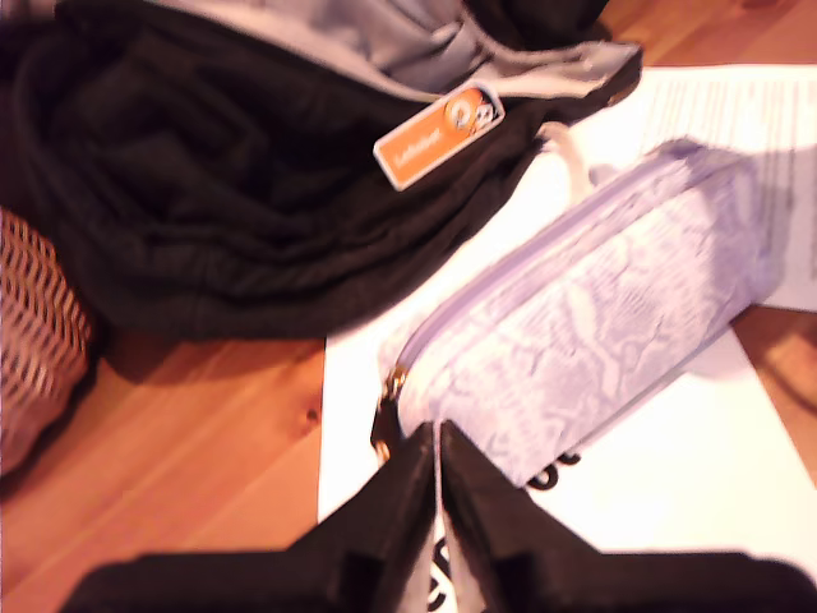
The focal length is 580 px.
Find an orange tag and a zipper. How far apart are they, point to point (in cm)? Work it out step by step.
Orange tag: pixel (418, 146), depth ~ 40.4 cm
Zipper: pixel (387, 434), depth ~ 23.3 cm
Gap in the image plane ~ 16.7 cm
Depth gap = 40.4 - 23.3 = 17.1 cm
Distance = sqrt(gap in the image plane**2 + depth gap**2) = sqrt(16.7**2 + 17.1**2) = 23.9 cm
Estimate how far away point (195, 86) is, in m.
0.324
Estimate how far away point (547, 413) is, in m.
0.227
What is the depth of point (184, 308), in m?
0.311
